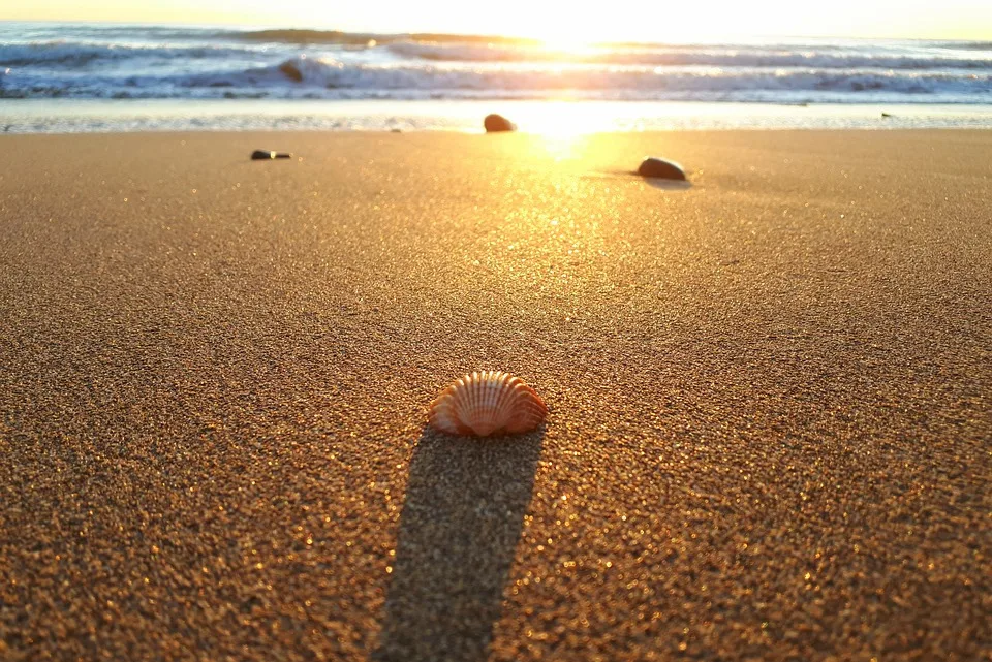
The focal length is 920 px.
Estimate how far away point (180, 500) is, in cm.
28.8
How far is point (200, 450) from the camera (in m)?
0.314
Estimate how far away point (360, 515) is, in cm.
28.2
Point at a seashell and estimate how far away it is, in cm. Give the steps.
Location: (488, 406)
Endpoints: (431, 408), (544, 403)
Apparent size = √((544 − 431)² + (408 − 403)²) = 113 px
Actual size ≈ 3.9 cm
Distance = focal length × actual size / apparent size = 920 × 3.9 / 113 = 31.8 cm
